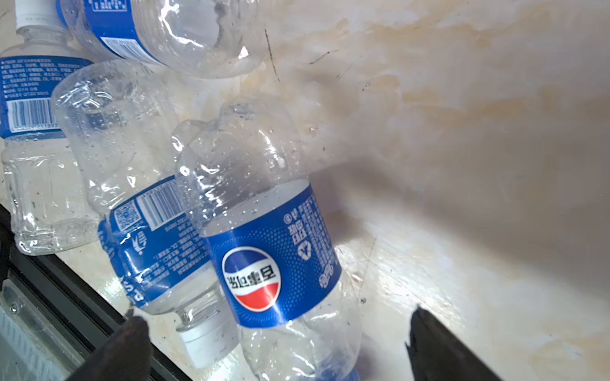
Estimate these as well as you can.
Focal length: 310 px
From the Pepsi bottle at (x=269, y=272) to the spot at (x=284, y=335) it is 2.6cm.
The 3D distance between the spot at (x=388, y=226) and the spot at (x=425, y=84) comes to 6.7cm.
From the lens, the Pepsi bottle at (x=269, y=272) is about 12.8cm away.
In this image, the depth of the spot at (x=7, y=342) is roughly 32.9cm.
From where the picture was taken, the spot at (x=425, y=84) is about 14.5cm away.
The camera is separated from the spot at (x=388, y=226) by 16.4cm.
